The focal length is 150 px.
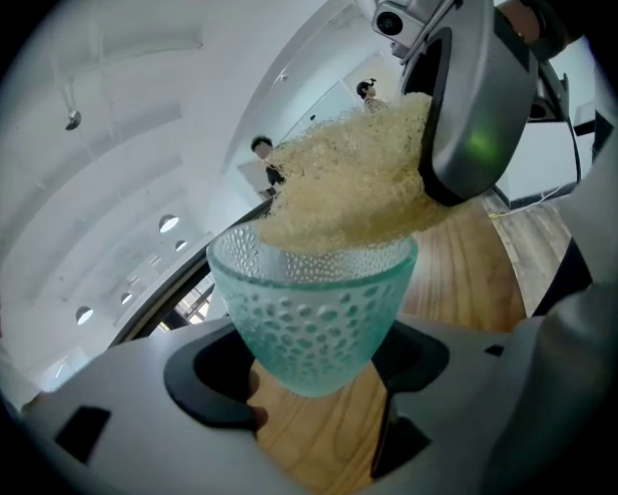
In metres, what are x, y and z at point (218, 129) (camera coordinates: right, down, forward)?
(-1.363, -1.770, 1.709)

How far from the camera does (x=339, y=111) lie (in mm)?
2506

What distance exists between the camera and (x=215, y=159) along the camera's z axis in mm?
2223

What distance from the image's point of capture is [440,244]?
27.7 centimetres

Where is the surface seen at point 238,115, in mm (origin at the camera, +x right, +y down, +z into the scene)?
(-904, -1692, 1448)

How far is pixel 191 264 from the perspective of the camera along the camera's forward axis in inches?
16.86

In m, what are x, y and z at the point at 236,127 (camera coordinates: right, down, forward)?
(-0.986, -1.631, 1.604)

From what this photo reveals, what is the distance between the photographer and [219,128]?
169.0 cm

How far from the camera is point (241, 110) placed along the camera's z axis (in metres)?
1.378

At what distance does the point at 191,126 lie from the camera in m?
1.814

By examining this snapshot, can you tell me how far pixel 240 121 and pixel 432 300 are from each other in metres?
2.473

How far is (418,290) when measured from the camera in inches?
9.53

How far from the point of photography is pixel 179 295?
0.390 metres
